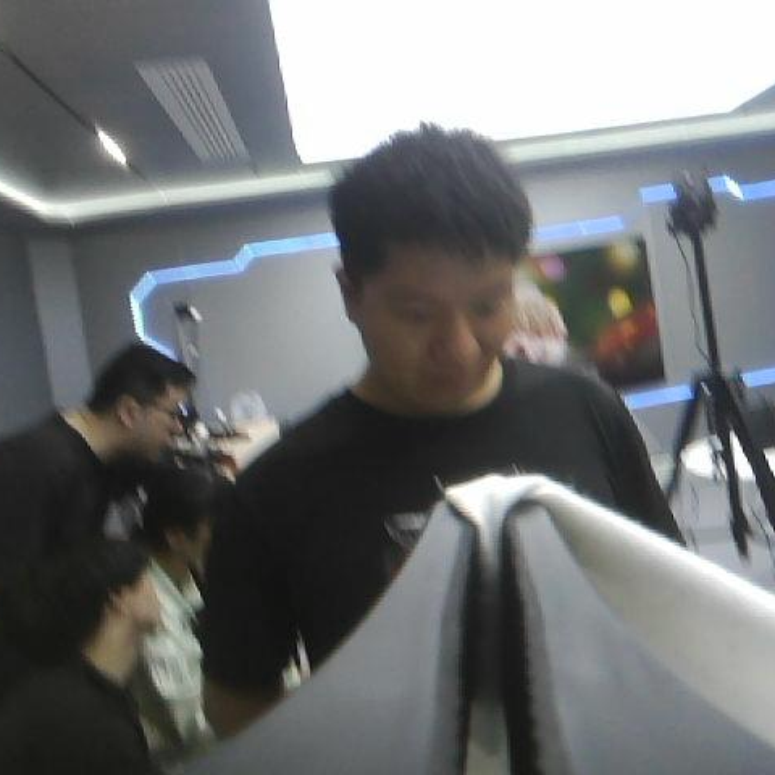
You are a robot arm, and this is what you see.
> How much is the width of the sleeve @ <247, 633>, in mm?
Around 63 millimetres, I'd say.
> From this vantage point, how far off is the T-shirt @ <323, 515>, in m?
Around 0.562 metres.
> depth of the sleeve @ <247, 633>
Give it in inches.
Roughly 22.7 inches from the viewpoint.
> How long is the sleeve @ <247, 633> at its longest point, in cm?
13.9 centimetres.
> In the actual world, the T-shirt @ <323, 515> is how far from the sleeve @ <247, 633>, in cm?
It comes to 10.5 centimetres.
